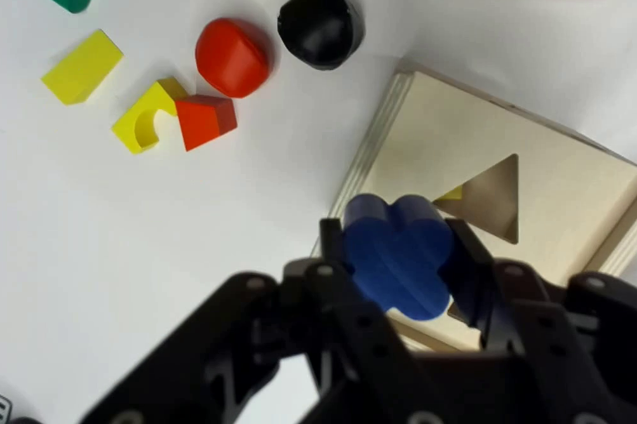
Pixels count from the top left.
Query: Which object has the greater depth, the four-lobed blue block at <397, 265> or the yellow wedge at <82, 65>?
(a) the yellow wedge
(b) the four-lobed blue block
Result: a
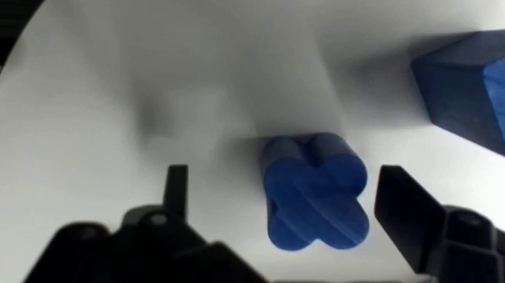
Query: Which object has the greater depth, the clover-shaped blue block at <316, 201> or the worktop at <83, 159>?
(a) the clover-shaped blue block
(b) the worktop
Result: b
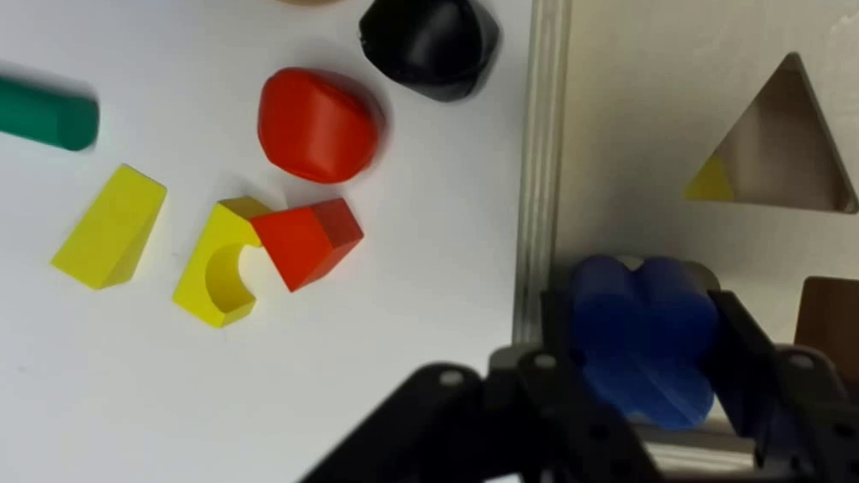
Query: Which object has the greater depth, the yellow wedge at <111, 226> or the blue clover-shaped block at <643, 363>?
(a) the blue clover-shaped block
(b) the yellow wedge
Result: b
